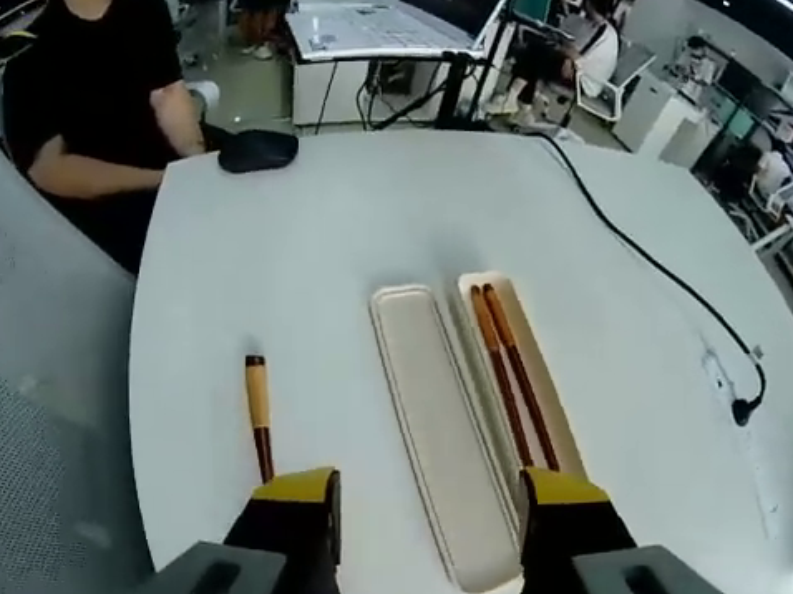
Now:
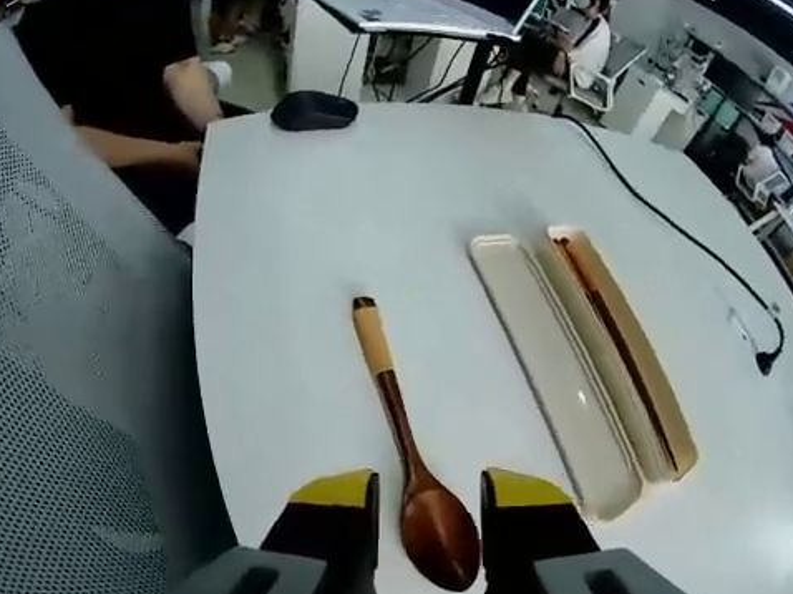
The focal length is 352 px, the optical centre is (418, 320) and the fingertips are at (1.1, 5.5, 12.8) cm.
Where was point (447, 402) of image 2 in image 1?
[315, 458]
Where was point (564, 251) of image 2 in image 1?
[483, 300]
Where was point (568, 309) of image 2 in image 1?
[471, 365]
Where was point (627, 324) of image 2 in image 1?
[540, 381]
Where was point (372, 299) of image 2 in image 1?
[261, 358]
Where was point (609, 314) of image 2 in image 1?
[523, 370]
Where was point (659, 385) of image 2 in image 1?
[563, 452]
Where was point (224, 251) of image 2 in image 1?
[155, 299]
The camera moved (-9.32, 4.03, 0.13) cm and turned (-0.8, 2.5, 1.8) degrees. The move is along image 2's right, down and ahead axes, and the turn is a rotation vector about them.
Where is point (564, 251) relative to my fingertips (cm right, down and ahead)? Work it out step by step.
In image 1: (483, 300)
Lens distortion: too large to triangulate
Depth ≈ 29.7 cm
Right of the camera ≈ 13.3 cm
Down from the camera ≈ -6.3 cm
From the fingertips = (right, down, depth) - fingertips = (13.3, -6.3, 29.7) - (1.1, 5.5, 12.8) = (12.2, -11.8, 16.9) cm
Would closing now pinch that exact spot? no
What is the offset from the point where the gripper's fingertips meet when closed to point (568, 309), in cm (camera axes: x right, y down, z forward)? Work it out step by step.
In image 1: (471, 365)
Lens distortion: too large to triangulate
Depth ≈ 27.3 cm
Right of the camera ≈ 12.4 cm
Down from the camera ≈ -0.9 cm
From the fingertips = (right, down, depth) - fingertips = (12.4, -0.9, 27.3) - (1.1, 5.5, 12.8) = (11.3, -6.4, 14.5) cm
Would closing now pinch that exact spot? no
